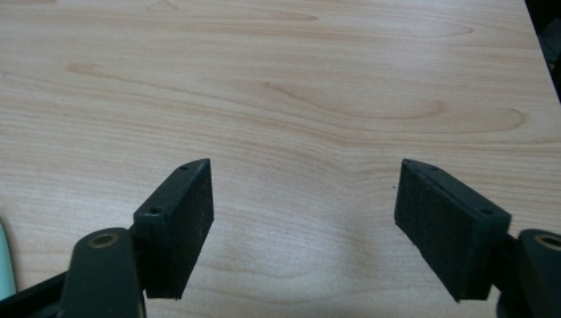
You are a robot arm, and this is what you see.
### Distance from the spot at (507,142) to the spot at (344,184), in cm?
The distance is about 9 cm.

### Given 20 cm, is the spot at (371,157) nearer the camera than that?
yes

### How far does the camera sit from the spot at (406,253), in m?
It's about 0.12 m away.

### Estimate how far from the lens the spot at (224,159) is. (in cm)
I'd estimate 14 cm.

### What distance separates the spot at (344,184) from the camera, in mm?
Maybe 134 mm.

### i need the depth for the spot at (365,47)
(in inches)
That's 7 in.

